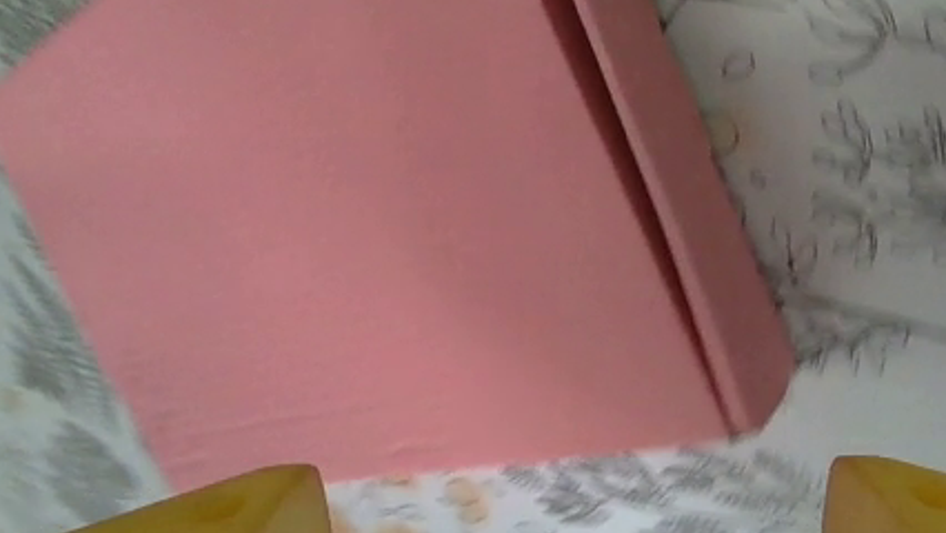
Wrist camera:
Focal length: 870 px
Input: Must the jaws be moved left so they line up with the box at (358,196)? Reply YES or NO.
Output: YES
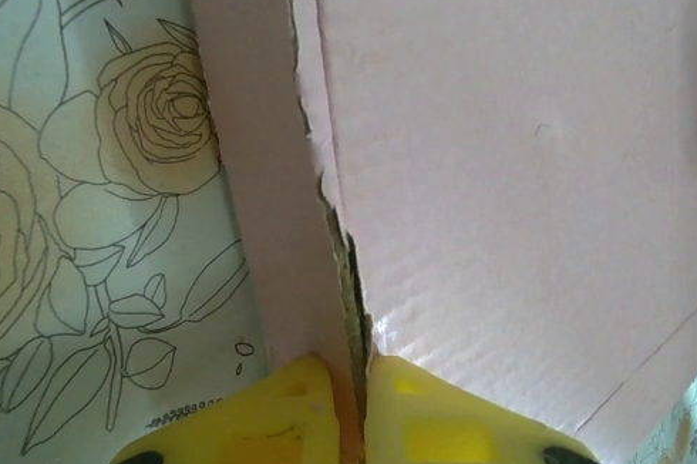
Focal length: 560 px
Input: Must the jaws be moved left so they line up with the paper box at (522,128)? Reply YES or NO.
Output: NO
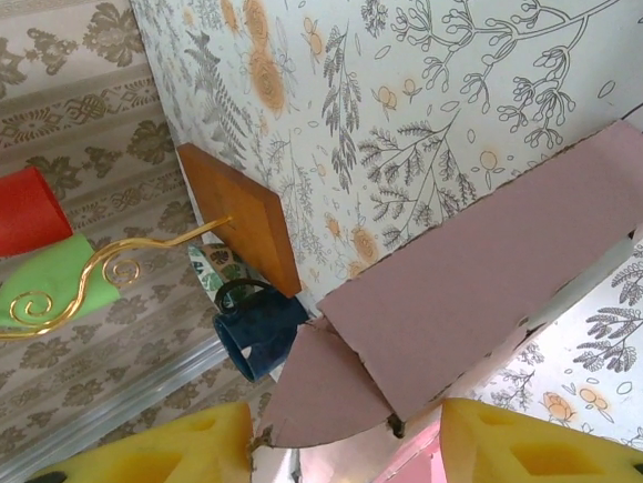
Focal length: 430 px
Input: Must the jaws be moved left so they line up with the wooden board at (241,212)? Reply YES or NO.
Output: YES
